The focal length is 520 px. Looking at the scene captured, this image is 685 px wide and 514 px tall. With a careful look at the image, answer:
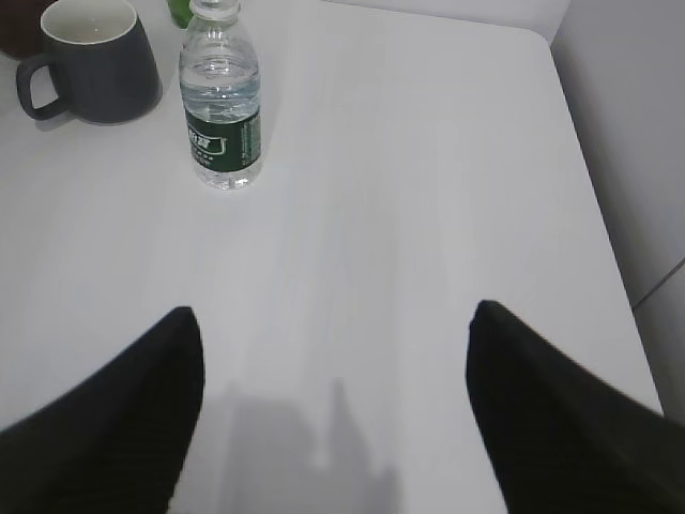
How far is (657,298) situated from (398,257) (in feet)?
0.750

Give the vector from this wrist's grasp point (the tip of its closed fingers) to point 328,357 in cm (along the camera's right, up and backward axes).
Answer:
(-1.1, -6.1, -26.0)

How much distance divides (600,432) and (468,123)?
516 millimetres

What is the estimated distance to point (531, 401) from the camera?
0.088m

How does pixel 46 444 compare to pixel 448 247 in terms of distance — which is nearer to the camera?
pixel 46 444

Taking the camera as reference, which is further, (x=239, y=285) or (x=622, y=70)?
(x=622, y=70)

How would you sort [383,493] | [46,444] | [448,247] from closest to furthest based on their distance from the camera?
[46,444], [383,493], [448,247]

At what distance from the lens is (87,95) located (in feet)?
1.574

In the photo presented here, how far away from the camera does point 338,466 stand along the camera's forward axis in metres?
0.335

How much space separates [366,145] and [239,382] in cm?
26.8

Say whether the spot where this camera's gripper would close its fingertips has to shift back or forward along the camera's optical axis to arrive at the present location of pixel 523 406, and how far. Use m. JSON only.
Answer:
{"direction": "back", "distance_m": 0.030}

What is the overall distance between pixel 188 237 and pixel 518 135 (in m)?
0.346

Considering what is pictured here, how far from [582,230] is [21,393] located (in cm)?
45.8

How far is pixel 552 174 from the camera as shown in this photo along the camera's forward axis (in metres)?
0.515

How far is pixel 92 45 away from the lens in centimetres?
44.3

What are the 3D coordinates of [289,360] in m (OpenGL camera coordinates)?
(-0.040, -0.088, -0.378)

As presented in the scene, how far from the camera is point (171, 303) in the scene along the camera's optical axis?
1.318ft

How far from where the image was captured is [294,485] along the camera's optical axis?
1.071 feet

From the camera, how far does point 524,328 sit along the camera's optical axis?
0.340 ft

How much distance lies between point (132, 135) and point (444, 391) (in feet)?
1.232

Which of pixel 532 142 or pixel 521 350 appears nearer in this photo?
pixel 521 350

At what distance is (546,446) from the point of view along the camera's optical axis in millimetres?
82

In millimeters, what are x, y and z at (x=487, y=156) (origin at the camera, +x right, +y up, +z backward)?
(142, 81, -525)

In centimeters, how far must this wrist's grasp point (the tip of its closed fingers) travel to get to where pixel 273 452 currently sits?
24.8

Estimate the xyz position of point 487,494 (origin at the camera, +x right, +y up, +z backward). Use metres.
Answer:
(0.089, -0.160, -0.330)

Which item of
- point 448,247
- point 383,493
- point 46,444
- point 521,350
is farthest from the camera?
point 448,247

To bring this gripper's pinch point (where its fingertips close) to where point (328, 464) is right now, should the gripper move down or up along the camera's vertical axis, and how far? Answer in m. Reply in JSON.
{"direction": "down", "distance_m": 0.119}
